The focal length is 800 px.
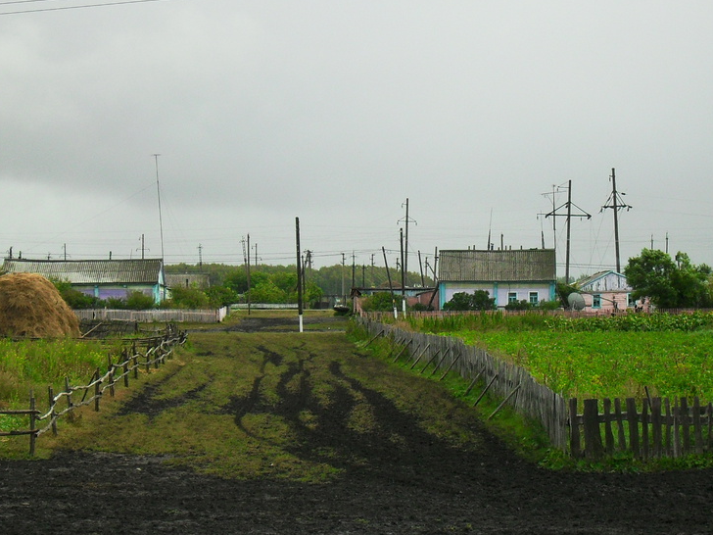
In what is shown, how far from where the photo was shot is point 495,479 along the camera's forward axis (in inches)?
477

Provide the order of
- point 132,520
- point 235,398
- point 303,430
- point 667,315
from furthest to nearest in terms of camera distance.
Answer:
point 667,315, point 235,398, point 303,430, point 132,520

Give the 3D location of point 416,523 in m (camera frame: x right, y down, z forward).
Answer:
(0.74, 3.09, 9.84)

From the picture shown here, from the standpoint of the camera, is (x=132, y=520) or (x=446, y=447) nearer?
(x=132, y=520)

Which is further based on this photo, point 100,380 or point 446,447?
point 100,380

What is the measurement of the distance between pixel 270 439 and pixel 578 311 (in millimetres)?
46991

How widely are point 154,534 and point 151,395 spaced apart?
1349 centimetres

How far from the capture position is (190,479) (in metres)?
12.9

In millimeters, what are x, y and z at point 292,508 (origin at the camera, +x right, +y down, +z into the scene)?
(-823, 3156, 10843)

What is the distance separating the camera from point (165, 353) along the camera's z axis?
31532 millimetres

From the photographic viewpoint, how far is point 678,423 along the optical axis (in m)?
12.0

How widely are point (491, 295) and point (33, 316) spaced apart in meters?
42.0

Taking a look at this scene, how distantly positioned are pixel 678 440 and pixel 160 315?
56.2 metres

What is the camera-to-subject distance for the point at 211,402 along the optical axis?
21.7 metres

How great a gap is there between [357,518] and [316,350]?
29.0 meters

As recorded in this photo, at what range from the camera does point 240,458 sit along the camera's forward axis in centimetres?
1447

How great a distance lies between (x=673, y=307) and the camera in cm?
5796

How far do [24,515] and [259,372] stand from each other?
18196mm

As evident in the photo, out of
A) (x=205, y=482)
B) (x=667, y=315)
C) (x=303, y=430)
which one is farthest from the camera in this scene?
(x=667, y=315)

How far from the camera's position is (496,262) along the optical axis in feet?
236

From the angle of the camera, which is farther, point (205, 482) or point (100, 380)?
point (100, 380)

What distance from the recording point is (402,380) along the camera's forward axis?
81.9 ft

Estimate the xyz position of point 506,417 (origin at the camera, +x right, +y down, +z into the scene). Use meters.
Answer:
(3.08, 3.07, 16.34)
